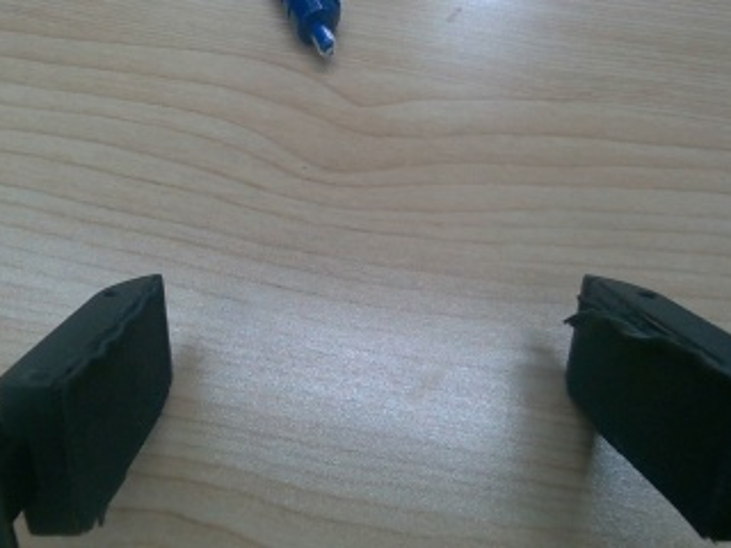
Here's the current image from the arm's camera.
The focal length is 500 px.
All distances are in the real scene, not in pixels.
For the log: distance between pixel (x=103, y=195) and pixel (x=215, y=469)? 0.074 m
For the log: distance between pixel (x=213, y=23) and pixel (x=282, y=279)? 0.095 m
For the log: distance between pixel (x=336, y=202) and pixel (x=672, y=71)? 0.111 m
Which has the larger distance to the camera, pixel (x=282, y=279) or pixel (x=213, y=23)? Pixel (x=213, y=23)
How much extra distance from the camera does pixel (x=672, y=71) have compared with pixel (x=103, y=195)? 0.033 m
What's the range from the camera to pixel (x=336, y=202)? 0.125 m
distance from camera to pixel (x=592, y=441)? 0.103 m
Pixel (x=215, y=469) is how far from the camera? 0.094 m
